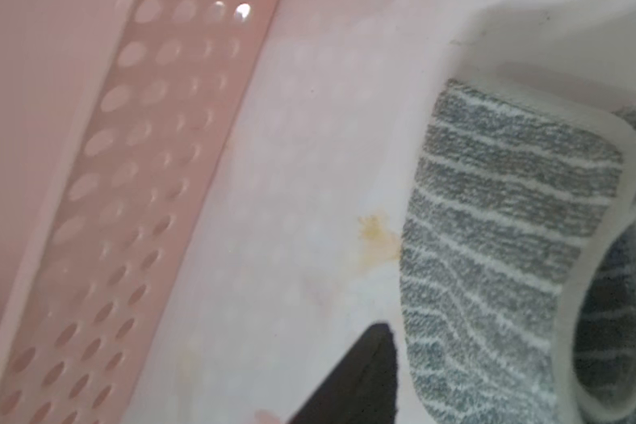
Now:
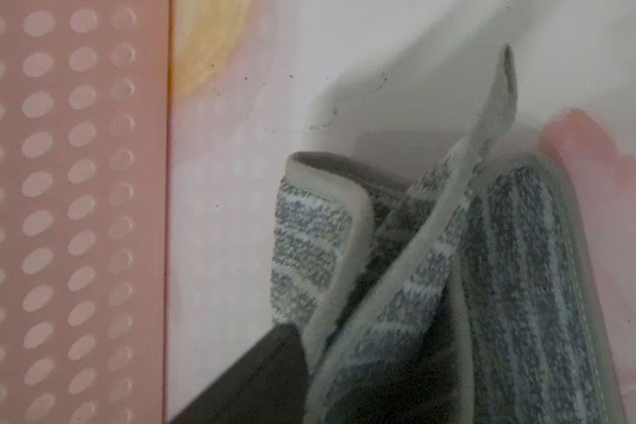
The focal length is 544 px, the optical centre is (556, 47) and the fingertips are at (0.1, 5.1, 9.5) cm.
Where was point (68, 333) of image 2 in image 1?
[143, 180]
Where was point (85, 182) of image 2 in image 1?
[212, 24]
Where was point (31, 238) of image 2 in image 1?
[159, 67]
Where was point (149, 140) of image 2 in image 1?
[264, 3]
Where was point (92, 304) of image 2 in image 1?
[169, 156]
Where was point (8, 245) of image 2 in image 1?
[142, 67]
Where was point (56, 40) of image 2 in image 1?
out of view
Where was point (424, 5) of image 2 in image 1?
out of view
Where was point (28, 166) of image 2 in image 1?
out of view
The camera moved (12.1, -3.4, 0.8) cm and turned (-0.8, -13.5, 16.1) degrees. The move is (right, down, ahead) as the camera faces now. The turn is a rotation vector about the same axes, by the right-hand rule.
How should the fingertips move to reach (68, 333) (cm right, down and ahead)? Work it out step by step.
Match in image 1: (143, 180)
Lens distortion: small
Corrected for the turn = (143, 180) rotated by (0.8, 13.5, -16.1) degrees = (360, 235)
Shift in x = 360 − 68 = 292 px
Pixels from centre = 360 − 556 = -196 px
Depth = (focal length × move right − pixels from centre × move ahead) ÷ shift = (544 × 12.1 − (-196) × 0.8) ÷ 292 = (6582.4 − (-156.8)) ÷ 292 = 6739.2 ÷ 292 = 23.1 cm
Right of the camera ≈ -20.8 cm
Down from the camera ≈ 11.4 cm
From the fingertips = (right, down, depth) − fingertips = (-20.8, 11.4, 23.1) − (0.1, 5.1, 9.5) = (-20.9, 6.3, 13.6) cm
Would closing now pinch that exact spot? no
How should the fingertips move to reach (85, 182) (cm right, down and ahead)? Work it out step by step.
Match in image 1: (212, 24)
Lens distortion: small
Corrected for the turn = (212, 24) rotated by (0.8, 13.5, -16.1) degrees = (375, 89)
Shift in x = 375 − 85 = 290 px
Pixels from centre = 375 − 556 = -181 px
Depth = (focal length × move right − pixels from centre × move ahead) ÷ shift = (544 × 12.1 − (-181) × 0.8) ÷ 290 = (6582.4 − (-144.8)) ÷ 290 = 6727.2 ÷ 290 = 23.2 cm
Right of the camera ≈ -20.1 cm
Down from the camera ≈ 5.4 cm
From the fingertips = (right, down, depth) − fingertips = (-20.1, 5.4, 23.2) − (0.1, 5.1, 9.5) = (-20.2, 0.3, 13.7) cm
Would closing now pinch that exact spot? no
